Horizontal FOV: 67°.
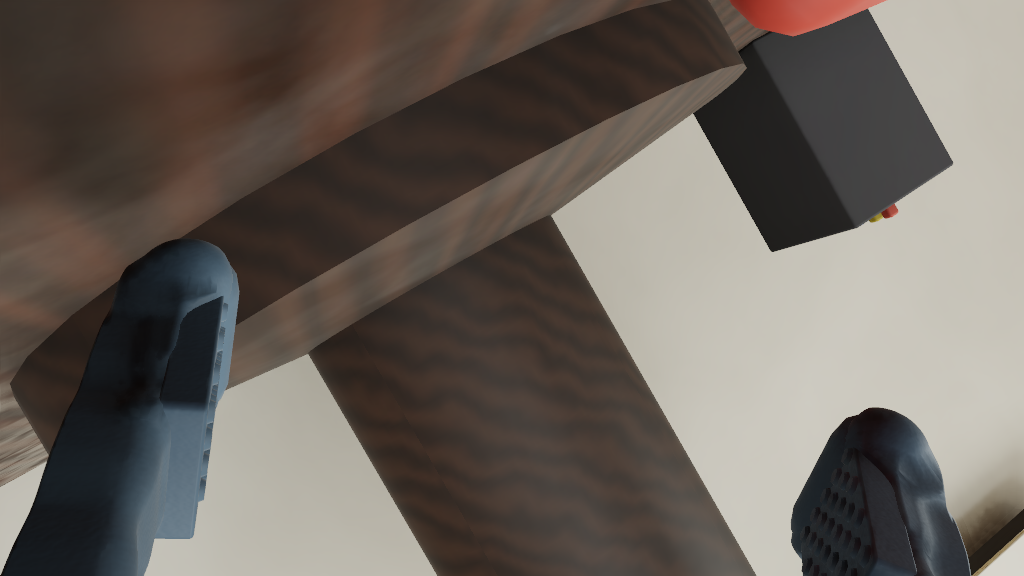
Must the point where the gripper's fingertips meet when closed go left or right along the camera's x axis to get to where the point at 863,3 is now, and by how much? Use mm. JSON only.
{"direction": "right", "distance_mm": 22}

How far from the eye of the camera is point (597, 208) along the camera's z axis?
3.344 feet

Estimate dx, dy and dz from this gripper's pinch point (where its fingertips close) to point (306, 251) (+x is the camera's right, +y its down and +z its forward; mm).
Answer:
(-52, -27, 50)

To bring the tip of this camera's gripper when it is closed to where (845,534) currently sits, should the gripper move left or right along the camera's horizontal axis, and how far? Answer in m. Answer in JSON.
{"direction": "right", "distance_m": 0.044}

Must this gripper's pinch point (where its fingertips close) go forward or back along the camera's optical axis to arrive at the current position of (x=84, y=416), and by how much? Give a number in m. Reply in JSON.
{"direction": "back", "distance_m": 0.047}

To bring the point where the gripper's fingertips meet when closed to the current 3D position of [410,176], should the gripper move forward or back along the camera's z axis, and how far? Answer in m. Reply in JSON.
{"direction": "forward", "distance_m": 0.051}

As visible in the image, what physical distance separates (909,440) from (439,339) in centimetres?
18.1

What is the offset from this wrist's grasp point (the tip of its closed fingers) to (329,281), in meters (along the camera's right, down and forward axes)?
(-0.050, -0.020, 0.061)

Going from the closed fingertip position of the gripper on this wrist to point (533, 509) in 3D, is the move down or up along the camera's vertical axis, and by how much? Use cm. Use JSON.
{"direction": "down", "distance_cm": 6.2}

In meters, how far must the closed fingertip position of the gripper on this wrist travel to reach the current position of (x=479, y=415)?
0.149

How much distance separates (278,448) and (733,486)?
58.1 centimetres

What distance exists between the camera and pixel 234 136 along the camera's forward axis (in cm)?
14.2

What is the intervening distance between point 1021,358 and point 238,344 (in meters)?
1.284

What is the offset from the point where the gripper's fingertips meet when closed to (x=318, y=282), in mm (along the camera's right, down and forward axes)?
(-51, -20, 56)

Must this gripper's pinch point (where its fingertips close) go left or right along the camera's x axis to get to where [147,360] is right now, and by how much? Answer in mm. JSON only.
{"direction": "left", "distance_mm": 50}

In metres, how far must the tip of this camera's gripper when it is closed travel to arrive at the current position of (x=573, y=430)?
0.156

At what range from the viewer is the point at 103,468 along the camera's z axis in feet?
0.267

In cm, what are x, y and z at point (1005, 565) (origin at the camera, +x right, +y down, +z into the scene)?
(65.4, 36.8, 102.6)

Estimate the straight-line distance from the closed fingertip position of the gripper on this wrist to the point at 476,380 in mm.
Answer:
147

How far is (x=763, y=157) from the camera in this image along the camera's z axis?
508 mm
